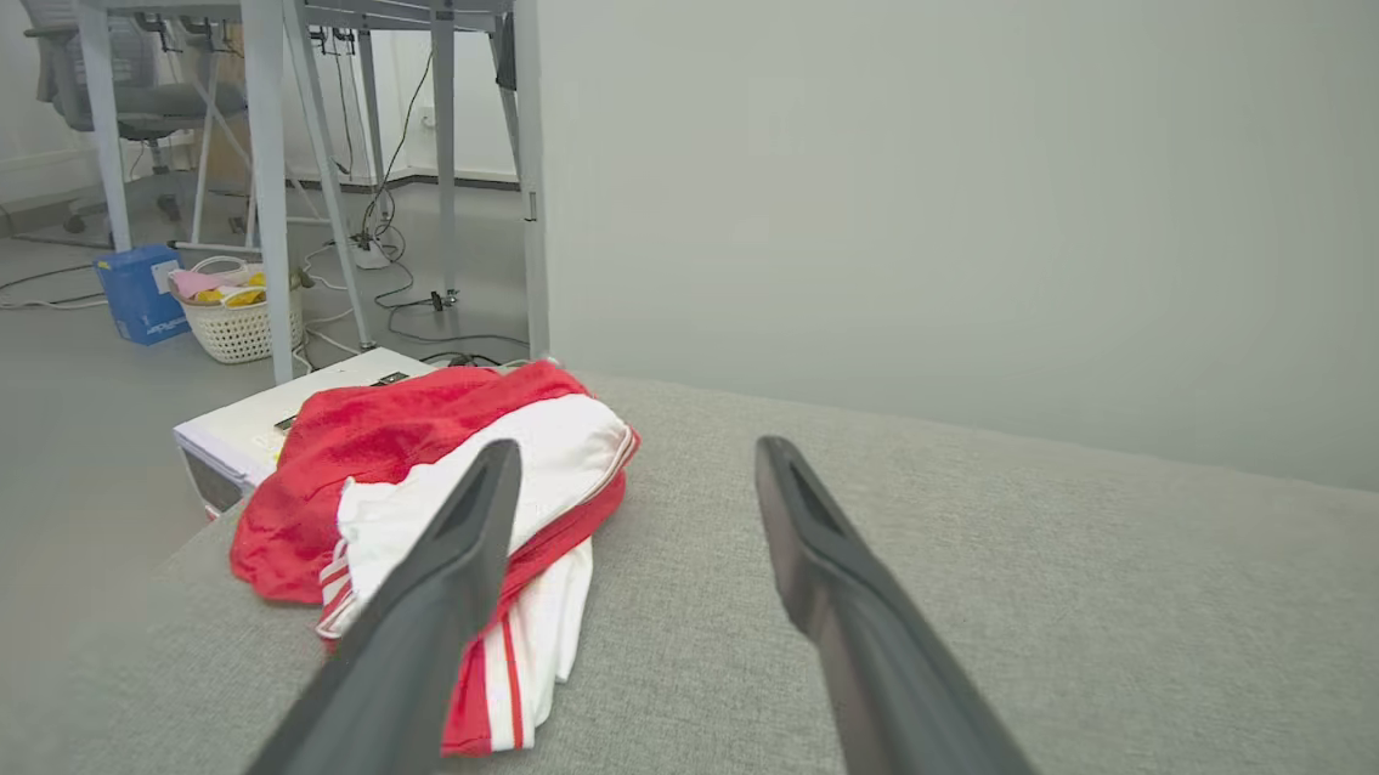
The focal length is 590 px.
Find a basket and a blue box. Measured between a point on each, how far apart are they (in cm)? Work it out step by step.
Basket: at (227, 326), depth: about 126.2 cm
Blue box: at (146, 311), depth: about 136.7 cm
Offset in the image plane: about 27.5 cm
Depth offset = 136.7 - 126.2 = 10.5 cm
Distance = sqrt(offset in the image plane^2 + depth offset^2) = sqrt(27.5^2 + 10.5^2) = 29.4 cm
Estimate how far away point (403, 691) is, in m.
0.06
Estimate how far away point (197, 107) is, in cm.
201.6
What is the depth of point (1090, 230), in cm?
53.3
